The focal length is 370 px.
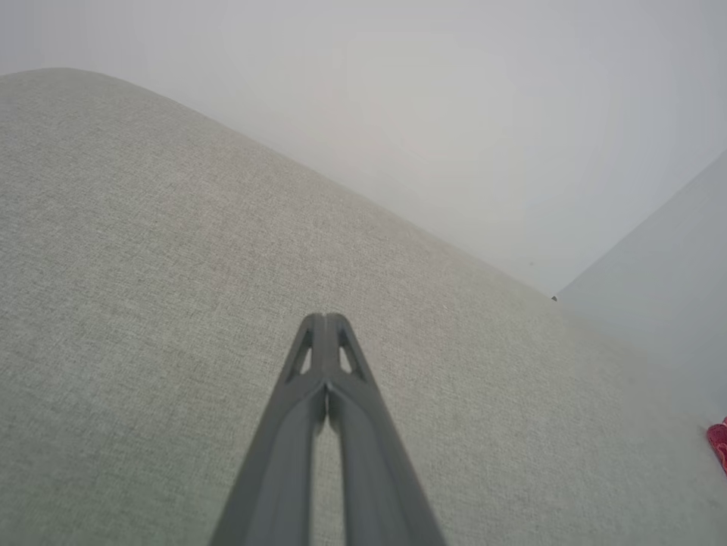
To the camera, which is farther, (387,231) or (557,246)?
(557,246)

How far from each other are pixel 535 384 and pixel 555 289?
55.4cm

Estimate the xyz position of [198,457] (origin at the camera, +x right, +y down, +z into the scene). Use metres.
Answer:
(-0.077, 0.086, 0.169)

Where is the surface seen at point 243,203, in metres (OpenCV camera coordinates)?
(-0.103, -0.060, 0.311)

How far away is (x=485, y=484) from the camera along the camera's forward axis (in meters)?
0.238

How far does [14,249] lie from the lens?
0.611 feet

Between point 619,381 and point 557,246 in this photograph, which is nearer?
point 619,381

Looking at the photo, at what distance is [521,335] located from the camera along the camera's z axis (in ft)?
1.243

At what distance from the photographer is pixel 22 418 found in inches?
5.65

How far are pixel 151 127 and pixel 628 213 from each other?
2.540 feet

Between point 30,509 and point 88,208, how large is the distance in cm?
17.6

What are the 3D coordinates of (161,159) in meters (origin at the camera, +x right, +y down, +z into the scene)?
(-0.175, -0.098, 0.304)

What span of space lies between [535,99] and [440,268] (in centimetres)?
37.4

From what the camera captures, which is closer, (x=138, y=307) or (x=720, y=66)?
(x=138, y=307)

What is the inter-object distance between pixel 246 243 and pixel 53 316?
0.131 metres

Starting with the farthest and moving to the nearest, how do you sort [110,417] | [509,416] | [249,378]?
[509,416], [249,378], [110,417]

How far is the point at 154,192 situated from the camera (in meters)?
0.269

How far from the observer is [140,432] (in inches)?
6.43

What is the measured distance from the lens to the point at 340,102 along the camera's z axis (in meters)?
0.571

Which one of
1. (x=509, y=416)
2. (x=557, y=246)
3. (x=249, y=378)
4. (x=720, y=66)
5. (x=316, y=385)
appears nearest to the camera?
(x=316, y=385)

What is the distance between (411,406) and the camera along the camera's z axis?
0.246m

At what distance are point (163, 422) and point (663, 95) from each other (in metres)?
0.753

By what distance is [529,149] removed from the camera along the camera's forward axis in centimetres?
63.7
